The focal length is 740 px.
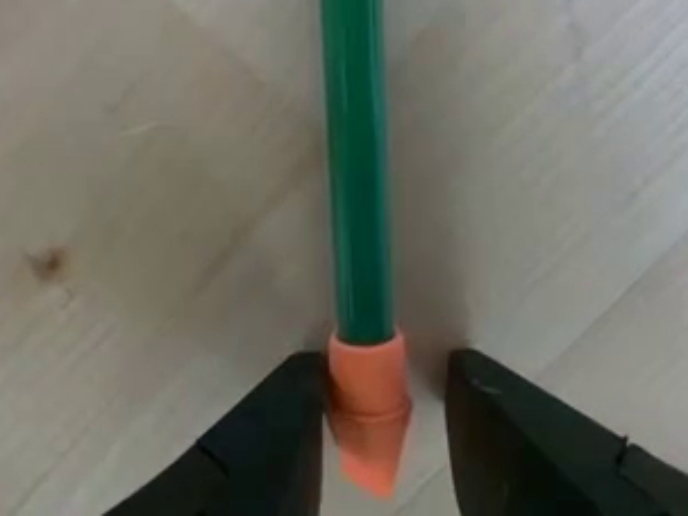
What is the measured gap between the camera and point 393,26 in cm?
9.4

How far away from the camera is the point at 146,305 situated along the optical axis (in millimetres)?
105

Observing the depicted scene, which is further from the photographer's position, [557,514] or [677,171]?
[677,171]

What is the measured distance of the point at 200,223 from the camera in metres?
0.101

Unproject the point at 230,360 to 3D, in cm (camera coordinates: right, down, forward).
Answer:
(-1.7, 1.5, 10.9)

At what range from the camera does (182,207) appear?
0.100 metres

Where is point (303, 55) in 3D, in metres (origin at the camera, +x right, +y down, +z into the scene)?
(-0.005, -0.026, 0.095)

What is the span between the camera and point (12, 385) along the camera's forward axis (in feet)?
0.355

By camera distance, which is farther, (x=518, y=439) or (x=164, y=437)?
(x=164, y=437)

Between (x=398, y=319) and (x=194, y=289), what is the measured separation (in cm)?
3.0

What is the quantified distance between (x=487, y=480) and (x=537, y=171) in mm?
42

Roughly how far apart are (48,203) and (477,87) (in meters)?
0.060

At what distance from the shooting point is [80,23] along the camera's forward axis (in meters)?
0.091

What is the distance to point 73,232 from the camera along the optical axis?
101 mm

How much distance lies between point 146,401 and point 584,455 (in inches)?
2.59

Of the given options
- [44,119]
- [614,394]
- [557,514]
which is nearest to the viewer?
[557,514]

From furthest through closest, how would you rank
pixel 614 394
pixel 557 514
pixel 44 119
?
pixel 614 394 → pixel 44 119 → pixel 557 514

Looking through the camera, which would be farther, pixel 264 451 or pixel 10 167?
pixel 10 167

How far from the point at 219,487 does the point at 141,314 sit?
0.151 ft

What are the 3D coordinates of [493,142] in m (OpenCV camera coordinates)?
(0.020, -0.016, 0.100)

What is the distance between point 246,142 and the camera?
98 mm

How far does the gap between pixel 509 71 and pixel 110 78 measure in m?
0.052

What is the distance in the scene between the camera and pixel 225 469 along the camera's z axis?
0.225 ft
